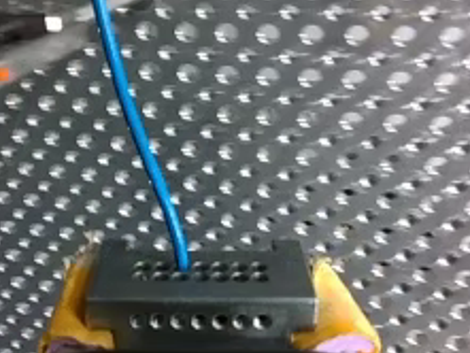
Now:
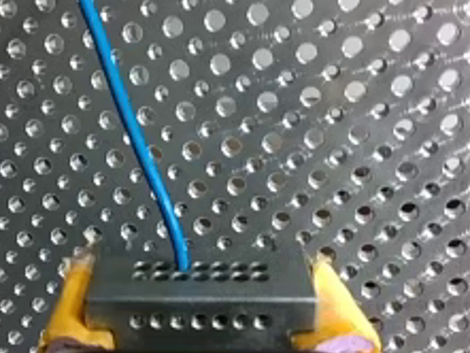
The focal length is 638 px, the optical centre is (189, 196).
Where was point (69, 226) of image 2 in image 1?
[29, 274]
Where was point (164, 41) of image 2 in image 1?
[116, 150]
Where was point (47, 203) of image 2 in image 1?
[12, 253]
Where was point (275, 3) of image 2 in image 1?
[211, 139]
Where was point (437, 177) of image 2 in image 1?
hidden
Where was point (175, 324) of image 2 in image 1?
moved
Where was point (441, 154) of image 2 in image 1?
hidden
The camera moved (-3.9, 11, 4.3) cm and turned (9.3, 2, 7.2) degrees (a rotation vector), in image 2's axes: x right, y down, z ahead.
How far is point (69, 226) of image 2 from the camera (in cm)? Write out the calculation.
Same point in image 1: (29, 274)
Lens distortion: small
Corrected for the turn = (29, 274) rotated by (-9.3, -2, -7.2) degrees = (17, 405)
Shift in y = 405 − 226 = 179 px
Pixels from centre = 405 − 196 = 209 px
Depth = (focal length × move down − pixels from centre × move ahead) / shift = (638 × 11 − 209 × 4.3) / 179 = (7018 − 898.7) / 179 = 6119.3 / 179 = 34.2 cm
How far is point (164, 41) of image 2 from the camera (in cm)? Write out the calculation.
Same point in image 1: (116, 150)
Lens distortion: small
Corrected for the turn = (116, 150) rotated by (-9.3, -2, -7.2) degrees = (94, 265)
Shift in y = 265 − 41 = 224 px
Pixels from centre = 265 − 196 = 69 px
Depth = (focal length × move down − pixels from centre × move ahead) / shift = (638 × 11 − 69 × 4.3) / 224 = (7018 − 296.7) / 224 = 6721.3 / 224 = 30.0 cm
